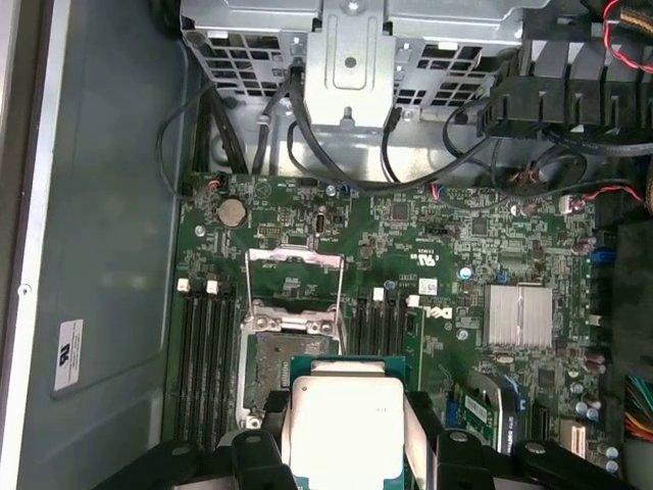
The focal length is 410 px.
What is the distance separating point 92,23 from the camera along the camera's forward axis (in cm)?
18.1

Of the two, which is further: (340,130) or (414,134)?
(414,134)

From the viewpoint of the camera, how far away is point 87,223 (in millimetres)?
190

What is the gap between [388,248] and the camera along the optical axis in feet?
0.968

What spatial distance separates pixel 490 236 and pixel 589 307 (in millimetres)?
87

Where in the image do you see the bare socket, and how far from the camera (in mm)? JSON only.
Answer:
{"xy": [273, 359], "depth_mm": 287}

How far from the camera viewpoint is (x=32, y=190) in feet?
0.491

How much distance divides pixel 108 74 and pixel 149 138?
55 millimetres

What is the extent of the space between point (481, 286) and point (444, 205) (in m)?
0.064

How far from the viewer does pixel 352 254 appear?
0.295 meters

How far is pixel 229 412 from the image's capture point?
0.288 m

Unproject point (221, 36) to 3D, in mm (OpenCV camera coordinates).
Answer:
(-59, -123, 231)

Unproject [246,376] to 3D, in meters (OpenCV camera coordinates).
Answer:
(-0.055, 0.090, 0.288)

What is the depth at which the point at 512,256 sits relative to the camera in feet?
0.959

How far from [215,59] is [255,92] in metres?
0.048

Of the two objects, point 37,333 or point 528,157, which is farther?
point 528,157

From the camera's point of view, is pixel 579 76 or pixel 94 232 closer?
pixel 94 232

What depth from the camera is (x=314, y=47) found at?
8.74 inches
